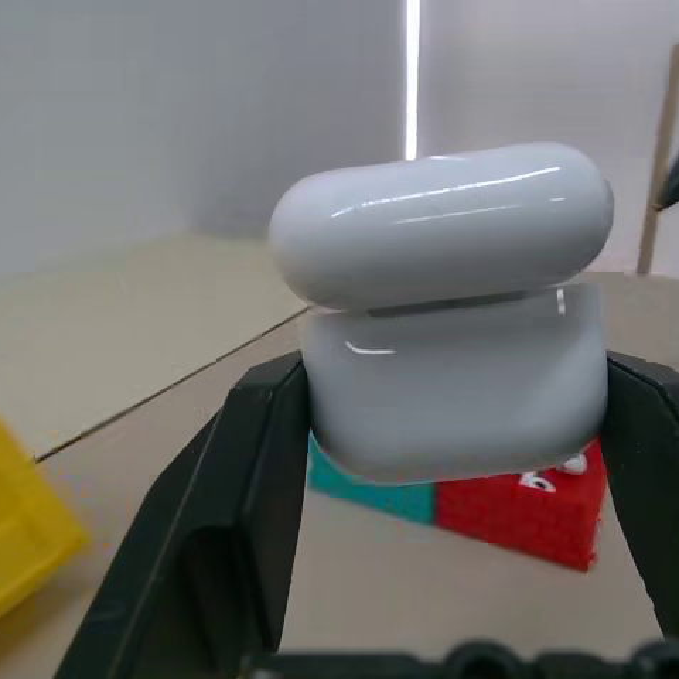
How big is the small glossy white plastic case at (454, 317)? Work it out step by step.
True size ~ 5.0 cm
Endpoints: (432, 158), (476, 475)
Size in pixels = sqrt((476 - 432)**2 + (475 - 158)**2) = 320 px
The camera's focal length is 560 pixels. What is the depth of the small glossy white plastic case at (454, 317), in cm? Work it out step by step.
Depth = focal length * true size / size in pixels = 560 * 5.0 / 320 = 8.8 cm
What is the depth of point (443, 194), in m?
0.077
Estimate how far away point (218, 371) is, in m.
0.436
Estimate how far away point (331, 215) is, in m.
0.076
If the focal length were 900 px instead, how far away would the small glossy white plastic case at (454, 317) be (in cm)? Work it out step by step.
Depth = focal length * true size / size in pixels = 900 * 5.0 / 320 = 14.1 cm
